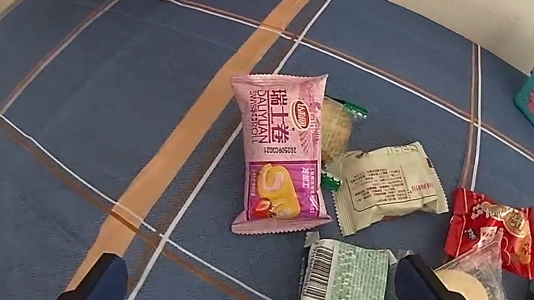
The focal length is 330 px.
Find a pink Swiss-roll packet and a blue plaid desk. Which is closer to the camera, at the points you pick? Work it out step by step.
Pink Swiss-roll packet: pixel (281, 155), depth: about 19.4 cm
Blue plaid desk: pixel (58, 130), depth: about 24.5 cm
Compare the depths: 19.4 < 24.5
Closer: pink Swiss-roll packet
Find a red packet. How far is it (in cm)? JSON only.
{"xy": [491, 230], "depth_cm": 18.1}
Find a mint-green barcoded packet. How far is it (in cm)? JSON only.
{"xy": [340, 291], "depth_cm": 17.3}
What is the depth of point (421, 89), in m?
0.282
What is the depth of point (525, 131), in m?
0.270
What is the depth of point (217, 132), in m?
0.250
